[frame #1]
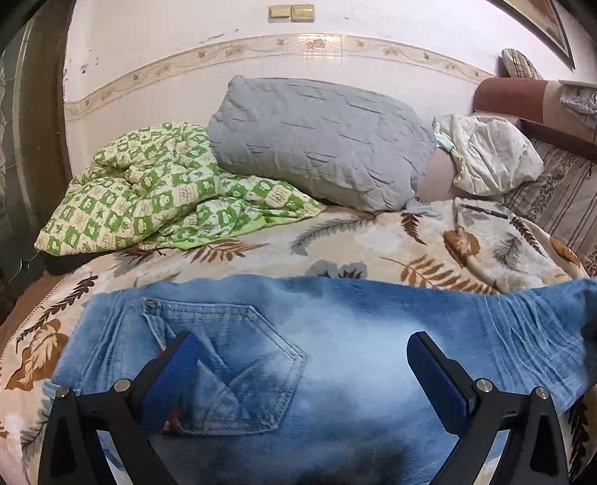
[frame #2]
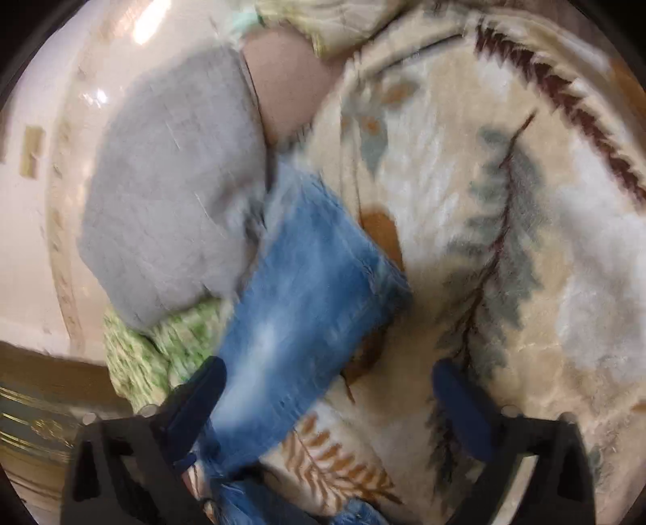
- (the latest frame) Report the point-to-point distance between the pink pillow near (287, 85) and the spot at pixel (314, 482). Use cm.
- Approximately 49.0 cm
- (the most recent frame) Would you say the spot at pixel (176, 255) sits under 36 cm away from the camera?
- Yes
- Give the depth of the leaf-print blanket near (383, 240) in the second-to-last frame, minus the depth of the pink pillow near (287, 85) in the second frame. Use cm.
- 15.8 cm
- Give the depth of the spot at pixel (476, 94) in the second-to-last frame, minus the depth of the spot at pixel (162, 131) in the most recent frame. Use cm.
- 54.1 cm
